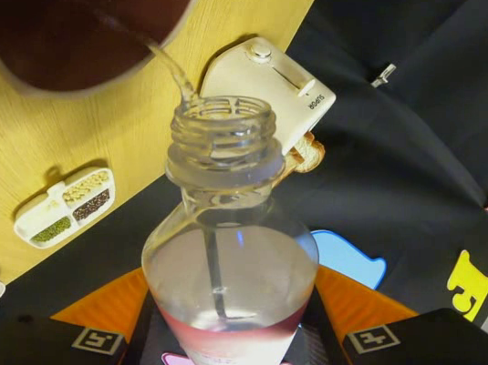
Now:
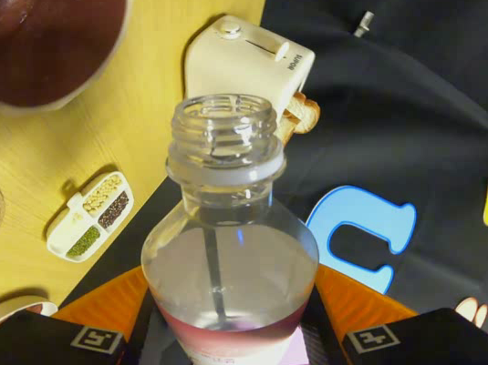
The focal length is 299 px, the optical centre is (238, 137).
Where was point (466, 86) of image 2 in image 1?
[466, 154]
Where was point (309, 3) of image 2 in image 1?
[337, 43]
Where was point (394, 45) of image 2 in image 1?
[407, 102]
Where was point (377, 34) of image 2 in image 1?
[393, 87]
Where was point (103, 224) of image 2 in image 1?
[77, 216]
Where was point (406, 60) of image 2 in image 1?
[415, 118]
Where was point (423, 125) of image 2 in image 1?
[415, 184]
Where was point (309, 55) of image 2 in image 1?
[331, 97]
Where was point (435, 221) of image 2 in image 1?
[402, 278]
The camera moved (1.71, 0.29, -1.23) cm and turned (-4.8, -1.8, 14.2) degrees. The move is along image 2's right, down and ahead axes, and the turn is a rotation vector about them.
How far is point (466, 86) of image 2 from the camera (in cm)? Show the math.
In image 1: (466, 154)
Lens distortion: too large to triangulate
Depth by eye ~ 91.2 cm
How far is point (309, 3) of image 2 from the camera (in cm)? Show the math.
In image 1: (337, 43)
Lens distortion: too large to triangulate
Depth by eye ~ 99.2 cm
